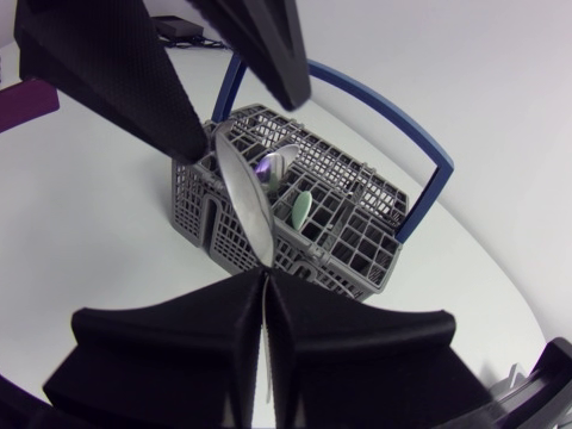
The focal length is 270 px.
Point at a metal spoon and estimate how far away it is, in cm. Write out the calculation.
Pixel: (244, 190)
Edges: (231, 205), (264, 191)
Size in pixels = √((264 - 231)² + (205 - 191)²) = 36 px
True size ≈ 1.3 cm
Depth = focal length · true size / size in pixels = 270 · 1.3 / 36 = 9.8 cm
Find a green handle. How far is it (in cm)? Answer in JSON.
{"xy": [298, 209], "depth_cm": 19.3}
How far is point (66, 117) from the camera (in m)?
0.390
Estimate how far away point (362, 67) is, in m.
0.553
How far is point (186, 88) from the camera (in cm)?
55.1
